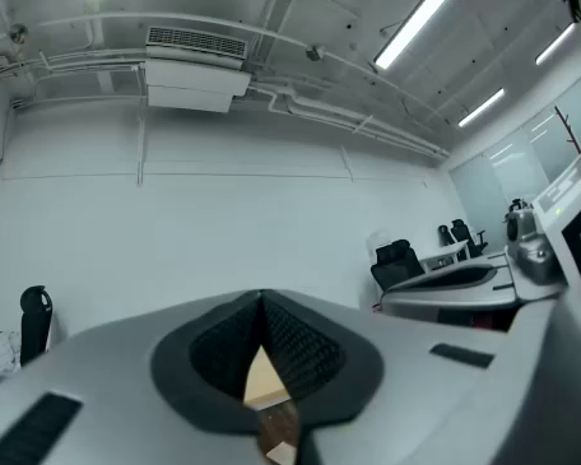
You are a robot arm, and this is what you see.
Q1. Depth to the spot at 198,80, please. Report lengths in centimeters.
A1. 114.7 centimeters

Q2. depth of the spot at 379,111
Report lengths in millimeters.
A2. 2406 millimeters

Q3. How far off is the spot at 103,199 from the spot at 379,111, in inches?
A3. 135.8 inches

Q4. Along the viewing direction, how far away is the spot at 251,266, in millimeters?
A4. 1530 millimeters

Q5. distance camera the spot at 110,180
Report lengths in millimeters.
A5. 1089 millimeters

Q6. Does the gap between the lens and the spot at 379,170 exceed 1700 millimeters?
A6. Yes

